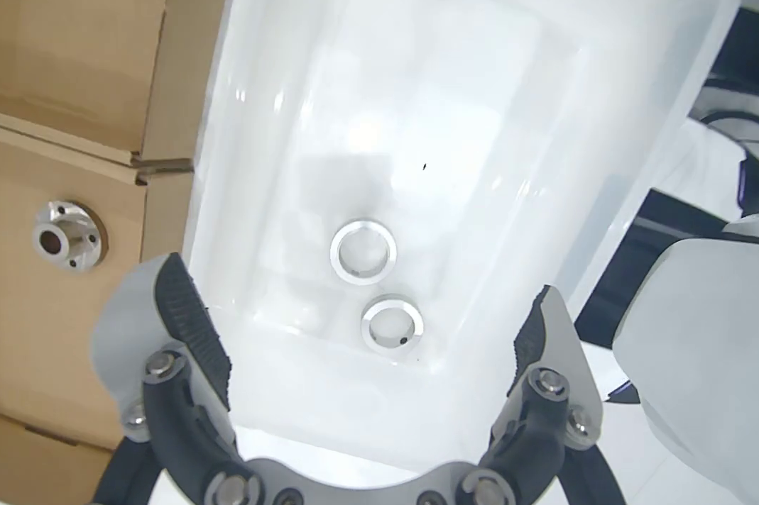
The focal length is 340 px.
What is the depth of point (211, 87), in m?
0.223
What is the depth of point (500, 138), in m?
0.236
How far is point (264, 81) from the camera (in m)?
0.224
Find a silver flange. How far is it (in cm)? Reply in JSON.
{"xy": [67, 237], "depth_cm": 23.7}
